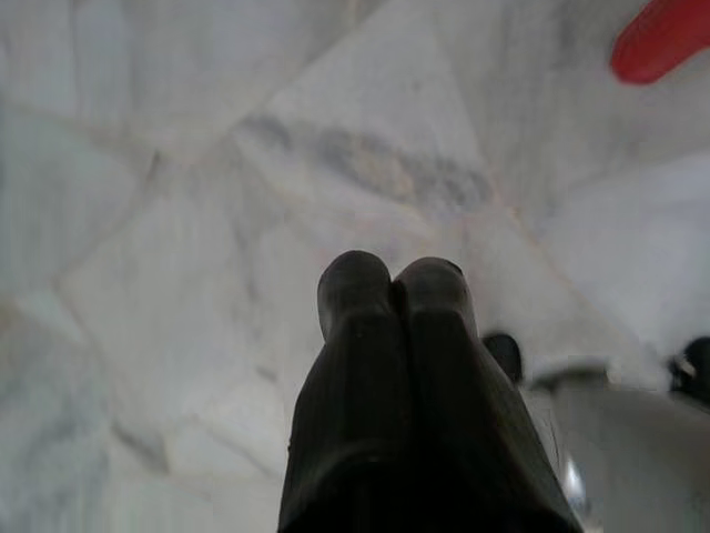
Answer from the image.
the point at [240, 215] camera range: 67.2cm
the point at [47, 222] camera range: 78.5cm
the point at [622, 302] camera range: 59.6cm
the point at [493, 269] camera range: 61.8cm
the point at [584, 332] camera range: 60.4cm
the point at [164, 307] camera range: 69.7cm
